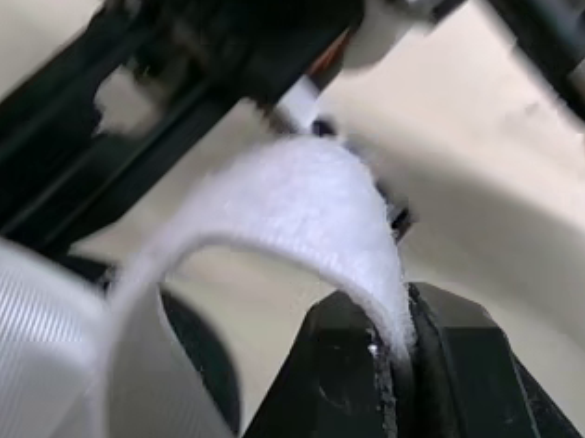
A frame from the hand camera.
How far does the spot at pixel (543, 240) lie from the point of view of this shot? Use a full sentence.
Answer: The estimated depth of the spot at pixel (543, 240) from the camera is 31.4cm.
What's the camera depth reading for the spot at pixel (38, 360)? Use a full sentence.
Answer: The camera is separated from the spot at pixel (38, 360) by 10.6cm.
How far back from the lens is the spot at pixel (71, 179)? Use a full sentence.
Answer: The spot at pixel (71, 179) lies at roughly 13.6cm from the camera.
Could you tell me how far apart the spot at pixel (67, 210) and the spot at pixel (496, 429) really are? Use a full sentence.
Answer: The distance from the spot at pixel (67, 210) to the spot at pixel (496, 429) is 9.5cm.
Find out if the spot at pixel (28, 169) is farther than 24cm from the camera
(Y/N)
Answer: N
